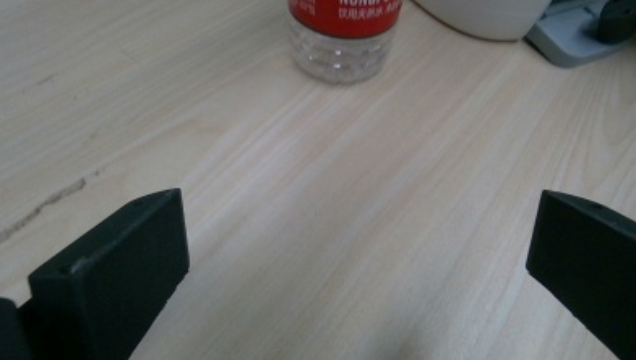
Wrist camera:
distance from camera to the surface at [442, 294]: 14.6 cm.
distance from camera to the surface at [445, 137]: 19.3 cm.
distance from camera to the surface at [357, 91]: 21.1 cm.
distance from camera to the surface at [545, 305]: 14.4 cm.
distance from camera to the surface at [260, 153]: 18.5 cm.
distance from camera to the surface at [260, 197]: 17.0 cm.
